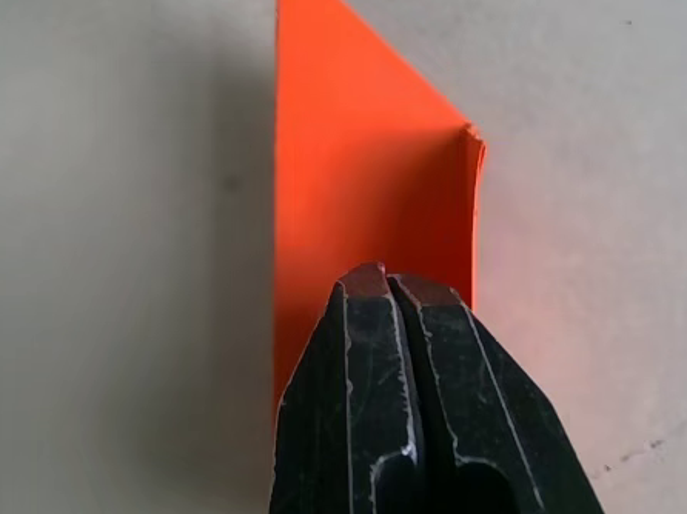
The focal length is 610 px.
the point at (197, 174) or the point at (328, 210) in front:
the point at (328, 210)
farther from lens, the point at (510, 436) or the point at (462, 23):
the point at (462, 23)
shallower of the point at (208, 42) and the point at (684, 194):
the point at (684, 194)
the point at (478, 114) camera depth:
168 mm
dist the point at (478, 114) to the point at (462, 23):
35 mm
